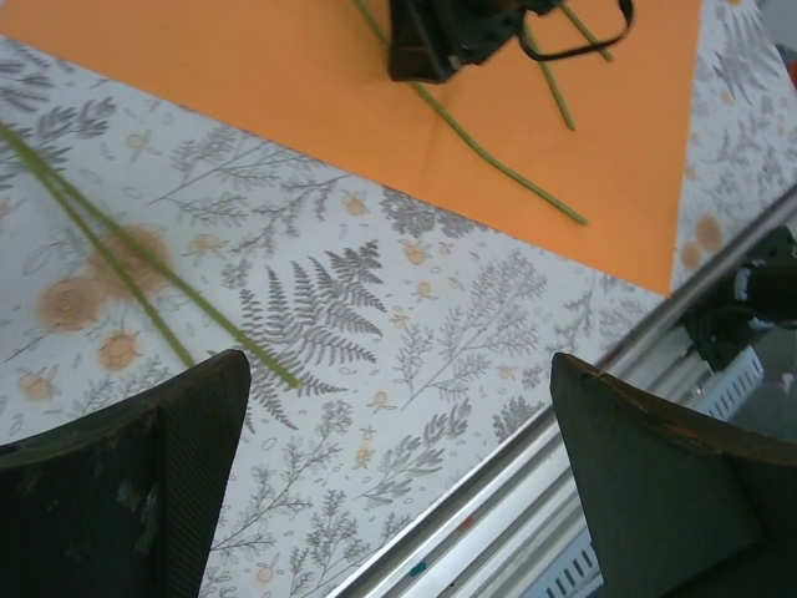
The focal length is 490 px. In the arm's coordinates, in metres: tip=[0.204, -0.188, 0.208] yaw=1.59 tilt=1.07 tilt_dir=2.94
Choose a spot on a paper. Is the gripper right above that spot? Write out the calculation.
Paper: pixel (292, 71)
Going straight down, the gripper lands at: (292, 370)
Gap right in the picture ≈ -0.011 m
Gap up in the picture ≈ 0.214 m
Picture right, in the arm's axes = (cos(yaw), sin(yaw)) = (cos(1.59), sin(1.59)) = (-0.019, 1.000)
Picture up, in the arm's axes = (-sin(yaw), cos(yaw)) = (-1.000, -0.019)
Move = gap right × picture right + gap up × picture up = -0.011 × (-0.019, 1.000) + 0.214 × (-1.000, -0.019) = (-0.214, -0.015) m
Target = tip + move = (0.204, -0.188) + (-0.214, -0.015) = (-0.010, -0.203) m
Length of the move = √((-0.214)² + (-0.015)²) = 0.215 m
Lined up (within 0.02 m)? 0.215 ≥ 0.02, so no
